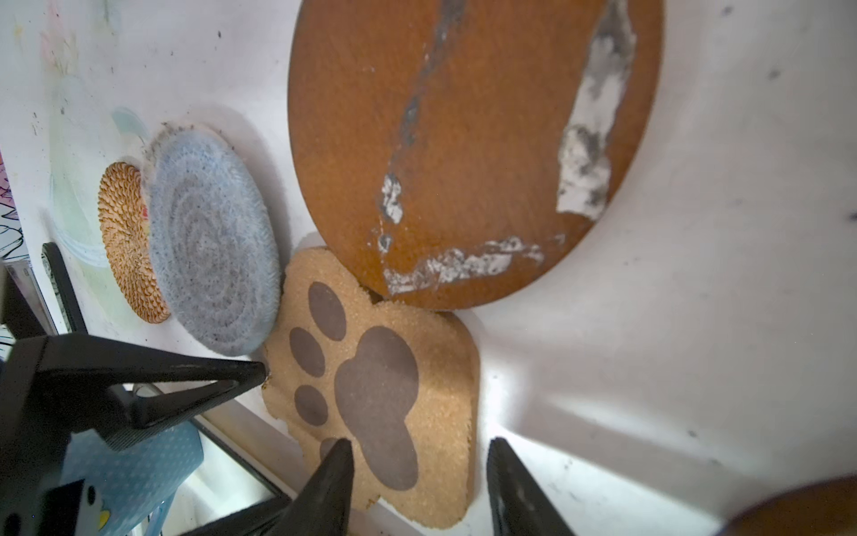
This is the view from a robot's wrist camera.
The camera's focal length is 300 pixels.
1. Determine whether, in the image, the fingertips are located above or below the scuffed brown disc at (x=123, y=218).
Below.
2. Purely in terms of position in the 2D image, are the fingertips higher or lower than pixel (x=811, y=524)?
Higher.
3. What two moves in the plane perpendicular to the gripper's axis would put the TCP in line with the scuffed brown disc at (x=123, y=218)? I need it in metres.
Left: 0.212 meters, then up: 0.030 meters.
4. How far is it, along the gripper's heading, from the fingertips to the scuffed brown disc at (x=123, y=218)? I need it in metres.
0.154 meters.
